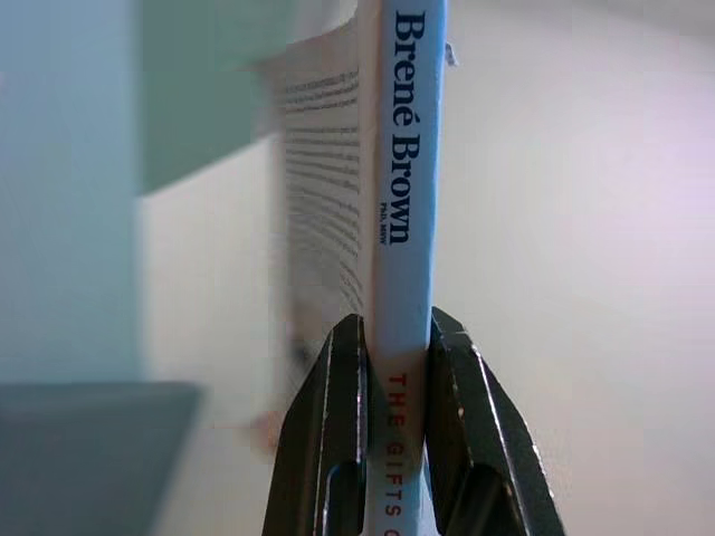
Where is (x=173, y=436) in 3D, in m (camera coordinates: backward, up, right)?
(-0.859, -0.323, -0.351)

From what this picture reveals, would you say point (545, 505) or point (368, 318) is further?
point (368, 318)

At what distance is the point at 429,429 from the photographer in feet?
0.278

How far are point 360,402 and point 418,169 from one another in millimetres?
39

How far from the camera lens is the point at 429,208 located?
7.6cm

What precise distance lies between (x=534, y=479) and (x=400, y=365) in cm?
2.9

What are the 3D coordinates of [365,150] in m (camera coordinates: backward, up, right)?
(-0.075, 0.019, 0.001)

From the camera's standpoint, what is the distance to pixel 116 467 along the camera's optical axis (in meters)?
0.813

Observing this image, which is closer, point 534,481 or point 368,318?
point 534,481

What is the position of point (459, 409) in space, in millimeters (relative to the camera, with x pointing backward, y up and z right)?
(-70, -22, 16)

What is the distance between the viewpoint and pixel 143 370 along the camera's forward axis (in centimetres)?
82.3

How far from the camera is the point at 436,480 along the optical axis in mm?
77

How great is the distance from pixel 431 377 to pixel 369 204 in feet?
0.115

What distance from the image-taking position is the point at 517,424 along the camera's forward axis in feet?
0.230

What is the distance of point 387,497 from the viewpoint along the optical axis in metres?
0.095

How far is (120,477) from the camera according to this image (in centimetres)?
81.4

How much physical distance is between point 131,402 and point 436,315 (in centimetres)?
87.7

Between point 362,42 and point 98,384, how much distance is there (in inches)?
35.18

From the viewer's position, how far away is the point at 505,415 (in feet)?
0.232
